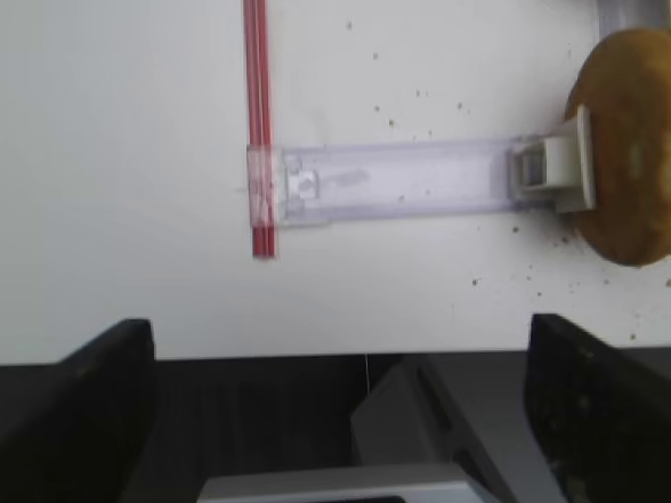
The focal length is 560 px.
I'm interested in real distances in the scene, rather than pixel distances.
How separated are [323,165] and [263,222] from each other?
0.039 m

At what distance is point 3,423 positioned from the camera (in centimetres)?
7.8

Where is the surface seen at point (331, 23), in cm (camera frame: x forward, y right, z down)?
(26.4, -0.2, -10.9)

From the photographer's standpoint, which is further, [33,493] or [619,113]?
[619,113]

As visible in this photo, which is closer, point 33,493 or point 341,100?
point 33,493

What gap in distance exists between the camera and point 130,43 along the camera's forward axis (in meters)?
0.265

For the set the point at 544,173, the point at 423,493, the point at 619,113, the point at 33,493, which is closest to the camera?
the point at 33,493

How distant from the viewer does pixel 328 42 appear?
0.865 ft

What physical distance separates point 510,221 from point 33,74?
0.778 ft

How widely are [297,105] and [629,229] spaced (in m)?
0.152

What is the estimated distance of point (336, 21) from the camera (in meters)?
0.264

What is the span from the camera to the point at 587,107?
0.703 feet

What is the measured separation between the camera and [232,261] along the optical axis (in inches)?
10.46

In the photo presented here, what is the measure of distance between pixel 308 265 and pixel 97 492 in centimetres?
17.4

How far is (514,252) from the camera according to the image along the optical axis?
263 millimetres

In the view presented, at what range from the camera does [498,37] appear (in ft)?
0.860

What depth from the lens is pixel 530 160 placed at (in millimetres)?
235

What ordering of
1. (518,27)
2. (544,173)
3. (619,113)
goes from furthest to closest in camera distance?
(518,27) > (544,173) > (619,113)

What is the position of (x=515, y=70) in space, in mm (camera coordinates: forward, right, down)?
(262, 85, -86)

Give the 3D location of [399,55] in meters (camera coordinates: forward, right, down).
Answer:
(0.263, 0.031, -0.094)

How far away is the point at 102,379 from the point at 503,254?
0.205 metres

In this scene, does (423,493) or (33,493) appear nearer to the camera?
(33,493)

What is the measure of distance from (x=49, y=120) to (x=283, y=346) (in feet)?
0.507
